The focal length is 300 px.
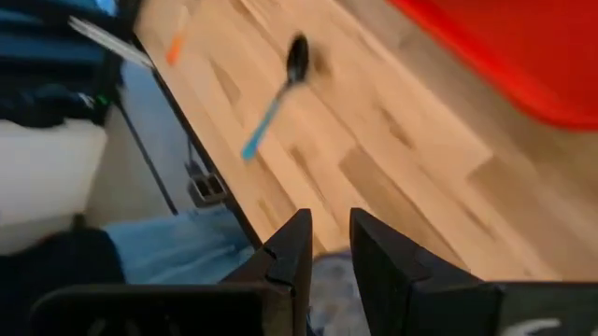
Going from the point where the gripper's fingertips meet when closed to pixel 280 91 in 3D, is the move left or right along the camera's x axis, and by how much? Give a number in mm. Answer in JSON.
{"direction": "left", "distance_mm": 43}

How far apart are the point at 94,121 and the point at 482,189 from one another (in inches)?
34.22

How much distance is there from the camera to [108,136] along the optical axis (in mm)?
2769

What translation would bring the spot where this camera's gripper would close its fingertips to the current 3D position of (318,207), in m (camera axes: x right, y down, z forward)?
(0.007, 0.033, 0.288)

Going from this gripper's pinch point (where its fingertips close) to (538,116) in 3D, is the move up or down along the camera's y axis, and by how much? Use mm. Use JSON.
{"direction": "up", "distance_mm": 59}

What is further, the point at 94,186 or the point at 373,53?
the point at 94,186

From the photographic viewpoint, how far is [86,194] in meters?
3.108

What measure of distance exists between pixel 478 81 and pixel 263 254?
282 mm

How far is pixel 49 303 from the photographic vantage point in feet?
0.113

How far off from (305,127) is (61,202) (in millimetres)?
3567

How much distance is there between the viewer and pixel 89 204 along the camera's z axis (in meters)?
3.239

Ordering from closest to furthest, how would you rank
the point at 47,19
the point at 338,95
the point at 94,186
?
the point at 338,95
the point at 47,19
the point at 94,186

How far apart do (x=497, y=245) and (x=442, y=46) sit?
190mm

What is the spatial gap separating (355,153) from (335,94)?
0.075 metres

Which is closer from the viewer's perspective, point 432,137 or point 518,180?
point 518,180

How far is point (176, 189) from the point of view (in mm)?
2157

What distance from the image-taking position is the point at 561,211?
247 millimetres

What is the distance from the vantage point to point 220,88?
0.494 meters

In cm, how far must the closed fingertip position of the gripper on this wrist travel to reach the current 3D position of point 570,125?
22.2

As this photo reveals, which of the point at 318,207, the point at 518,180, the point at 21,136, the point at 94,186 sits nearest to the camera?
the point at 518,180

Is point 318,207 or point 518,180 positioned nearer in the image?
point 518,180

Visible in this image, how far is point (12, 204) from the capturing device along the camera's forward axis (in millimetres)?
2693

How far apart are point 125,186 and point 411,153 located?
286.9 centimetres

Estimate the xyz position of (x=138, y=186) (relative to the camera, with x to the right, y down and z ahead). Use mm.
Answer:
(-1369, 146, 2490)

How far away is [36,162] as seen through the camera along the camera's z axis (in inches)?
101.54

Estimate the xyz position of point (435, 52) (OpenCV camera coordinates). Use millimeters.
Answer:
(127, -113, 293)

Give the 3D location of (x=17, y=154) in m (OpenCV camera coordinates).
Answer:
(-2.330, -0.114, 2.435)
